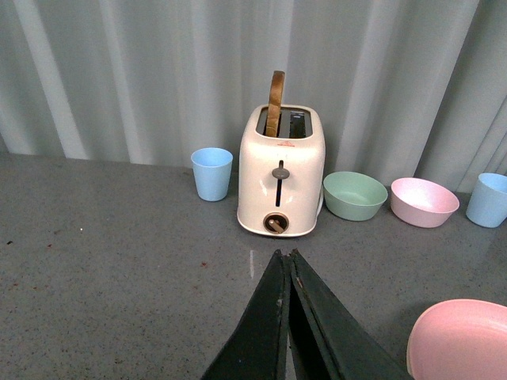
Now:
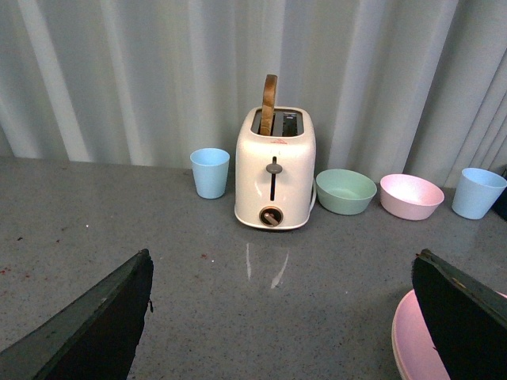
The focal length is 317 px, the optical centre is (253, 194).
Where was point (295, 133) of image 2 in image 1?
[303, 134]
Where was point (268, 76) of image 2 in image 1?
[276, 72]
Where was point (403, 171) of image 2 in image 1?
[415, 174]
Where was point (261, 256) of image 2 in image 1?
[264, 266]
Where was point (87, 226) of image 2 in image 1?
[81, 229]
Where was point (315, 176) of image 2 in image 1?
[323, 179]
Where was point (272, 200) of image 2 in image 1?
[277, 206]
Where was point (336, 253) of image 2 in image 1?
[344, 263]
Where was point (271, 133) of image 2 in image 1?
[277, 133]
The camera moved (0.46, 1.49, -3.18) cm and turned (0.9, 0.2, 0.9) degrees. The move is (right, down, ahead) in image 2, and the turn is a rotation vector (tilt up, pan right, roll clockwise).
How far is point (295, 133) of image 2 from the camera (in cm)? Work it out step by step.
In image 1: (303, 134)
Lens distortion: small
Without the rotation = (303, 134) rotated by (-0.9, -0.2, -0.9) degrees = (301, 138)
Shift in x = 301 − 295 = 6 px, too small to triangulate
Estimated depth ≈ 53.9 cm
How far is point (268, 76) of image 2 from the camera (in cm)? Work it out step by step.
In image 1: (276, 72)
Lens distortion: small
Without the rotation = (276, 72) rotated by (-0.9, -0.2, -0.9) degrees = (273, 77)
Shift in x = 273 − 268 = 5 px, too small to triangulate
Estimated depth ≈ 51.8 cm
